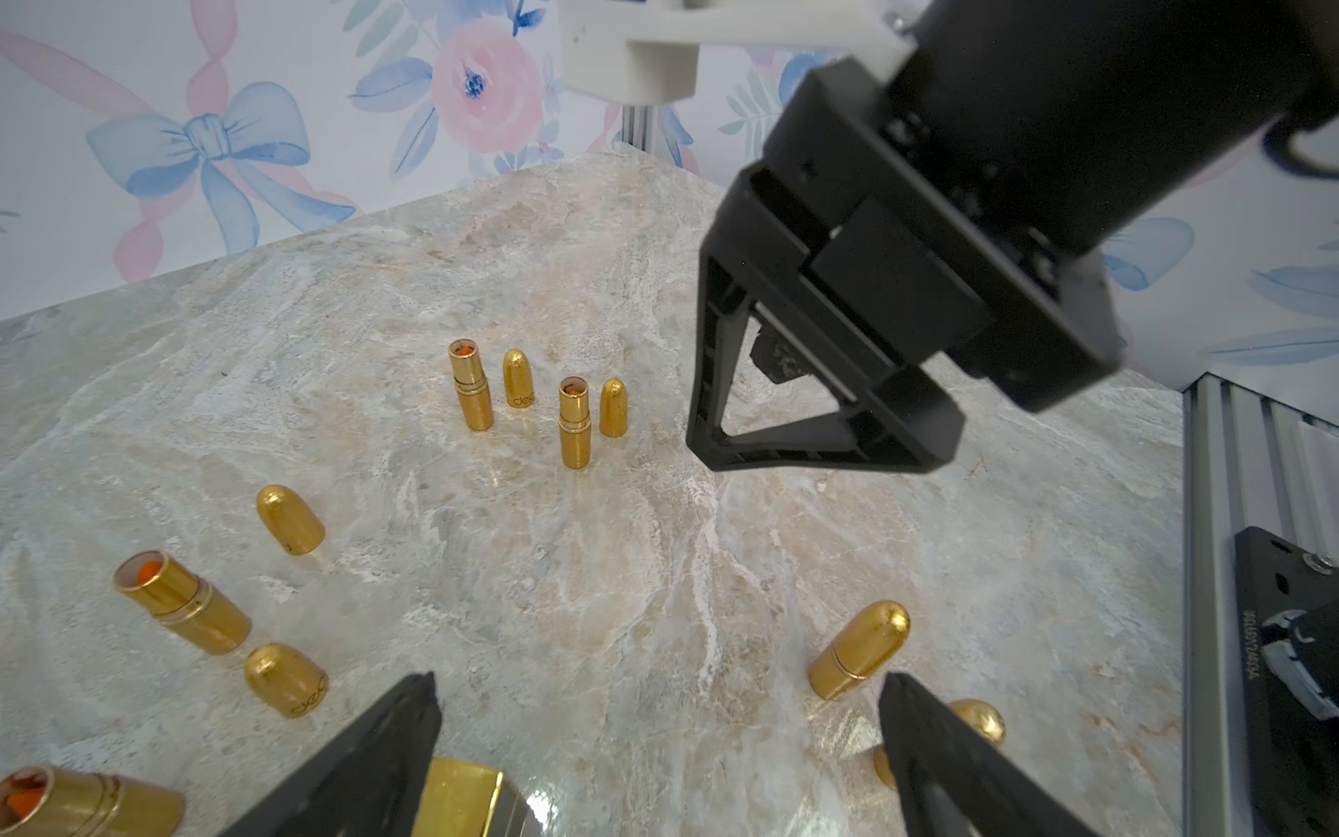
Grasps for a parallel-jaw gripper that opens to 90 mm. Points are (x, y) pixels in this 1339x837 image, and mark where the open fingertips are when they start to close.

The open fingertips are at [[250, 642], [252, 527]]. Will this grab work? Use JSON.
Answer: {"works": false, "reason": "slips"}

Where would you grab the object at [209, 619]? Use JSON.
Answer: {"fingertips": [[135, 654], [239, 564]]}

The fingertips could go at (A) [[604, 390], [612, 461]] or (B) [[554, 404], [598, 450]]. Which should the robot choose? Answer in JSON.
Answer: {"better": "B", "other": "slips"}

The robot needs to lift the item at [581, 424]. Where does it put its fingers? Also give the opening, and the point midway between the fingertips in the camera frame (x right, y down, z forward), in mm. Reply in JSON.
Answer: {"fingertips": [[544, 427], [607, 424]], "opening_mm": 39, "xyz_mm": [-52, 1, 291]}

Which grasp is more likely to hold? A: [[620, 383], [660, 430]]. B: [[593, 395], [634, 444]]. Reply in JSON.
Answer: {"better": "B", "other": "slips"}

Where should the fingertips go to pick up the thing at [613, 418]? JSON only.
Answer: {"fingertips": [[587, 393], [644, 446]]}

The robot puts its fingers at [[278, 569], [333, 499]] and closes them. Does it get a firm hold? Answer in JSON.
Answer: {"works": true}

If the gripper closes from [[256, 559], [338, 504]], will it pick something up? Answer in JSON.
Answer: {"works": true}

